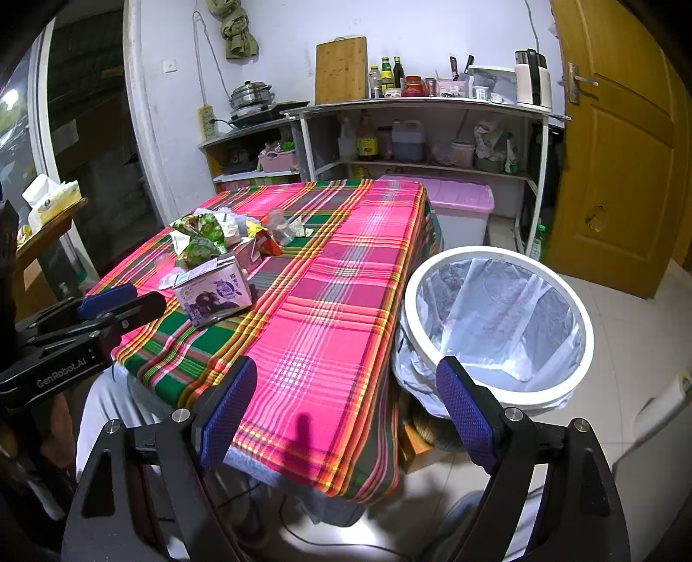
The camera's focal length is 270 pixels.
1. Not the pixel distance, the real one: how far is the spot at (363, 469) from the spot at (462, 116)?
148.0 centimetres
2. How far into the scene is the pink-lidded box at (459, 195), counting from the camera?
96.3 centimetres
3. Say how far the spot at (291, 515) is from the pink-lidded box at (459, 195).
119.7 centimetres
